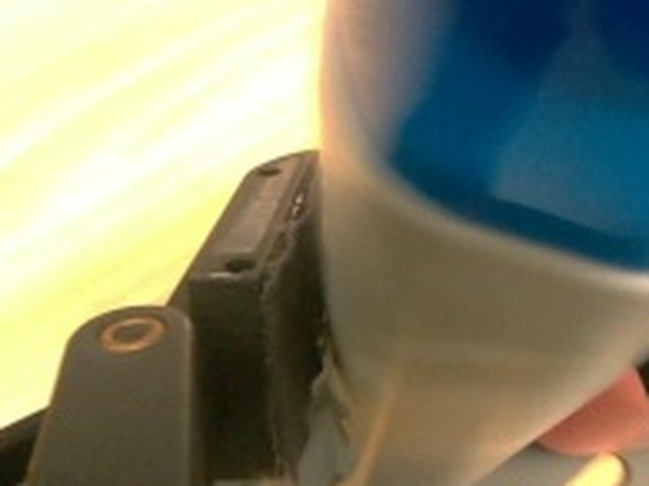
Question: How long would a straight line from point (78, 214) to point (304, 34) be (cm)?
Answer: about 8.8 cm

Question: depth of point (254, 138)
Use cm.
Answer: about 21.5 cm

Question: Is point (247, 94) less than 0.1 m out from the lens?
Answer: no

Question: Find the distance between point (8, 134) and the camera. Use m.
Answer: about 0.218 m

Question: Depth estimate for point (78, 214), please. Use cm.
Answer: about 20.6 cm

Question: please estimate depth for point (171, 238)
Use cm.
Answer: about 20.2 cm

